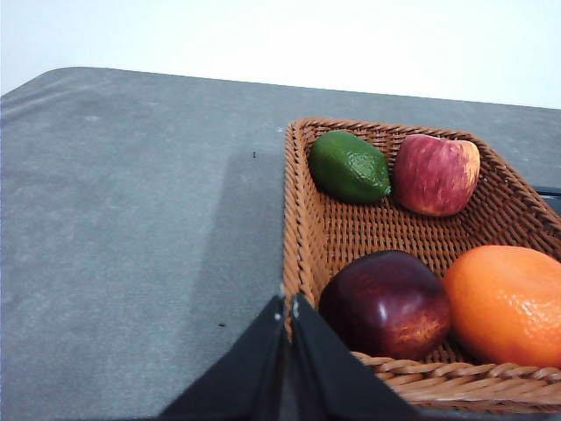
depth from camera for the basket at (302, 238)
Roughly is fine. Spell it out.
nine inches

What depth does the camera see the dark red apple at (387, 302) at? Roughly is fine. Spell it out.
eight inches

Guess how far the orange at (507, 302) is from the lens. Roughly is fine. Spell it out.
eight inches

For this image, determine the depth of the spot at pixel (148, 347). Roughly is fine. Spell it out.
nine inches

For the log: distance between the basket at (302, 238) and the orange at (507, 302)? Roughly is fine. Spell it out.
four inches

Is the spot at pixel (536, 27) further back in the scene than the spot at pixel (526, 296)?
yes

